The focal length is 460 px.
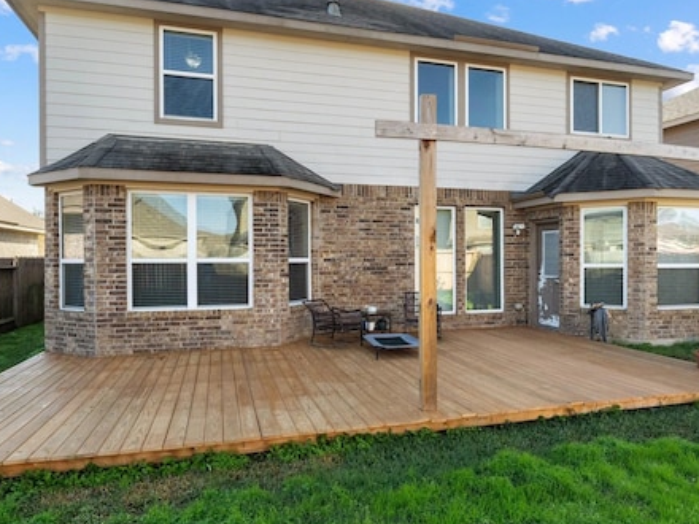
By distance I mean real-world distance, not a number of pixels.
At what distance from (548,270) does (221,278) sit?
6.45m

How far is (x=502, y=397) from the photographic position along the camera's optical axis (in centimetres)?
489

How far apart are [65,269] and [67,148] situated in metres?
1.97

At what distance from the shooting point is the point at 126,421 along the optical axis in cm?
423

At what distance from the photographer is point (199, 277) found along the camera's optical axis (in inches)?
291

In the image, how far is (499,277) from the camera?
9566 mm

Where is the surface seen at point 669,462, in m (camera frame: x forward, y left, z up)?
(3.69, -2.58, -1.61)

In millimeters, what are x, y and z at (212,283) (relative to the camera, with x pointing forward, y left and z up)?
(7437, 2217, -335)

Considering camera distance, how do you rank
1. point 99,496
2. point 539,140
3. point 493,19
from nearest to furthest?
point 99,496, point 539,140, point 493,19

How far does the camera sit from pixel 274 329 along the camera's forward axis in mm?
7663

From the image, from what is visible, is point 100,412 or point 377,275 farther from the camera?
point 377,275

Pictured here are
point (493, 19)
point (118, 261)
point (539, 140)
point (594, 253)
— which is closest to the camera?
point (539, 140)

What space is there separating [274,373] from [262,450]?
2065mm

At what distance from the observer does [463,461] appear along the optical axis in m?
3.73

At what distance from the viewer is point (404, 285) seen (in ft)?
29.5

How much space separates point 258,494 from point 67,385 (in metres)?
3.53

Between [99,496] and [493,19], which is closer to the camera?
[99,496]

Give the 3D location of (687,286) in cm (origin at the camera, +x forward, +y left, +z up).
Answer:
(837, -627, -45)

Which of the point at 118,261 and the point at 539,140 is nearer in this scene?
the point at 539,140

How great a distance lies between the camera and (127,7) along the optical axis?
7180 mm

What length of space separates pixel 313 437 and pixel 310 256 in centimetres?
483

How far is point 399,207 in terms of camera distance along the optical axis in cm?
894

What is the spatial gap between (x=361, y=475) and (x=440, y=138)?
9.98 ft
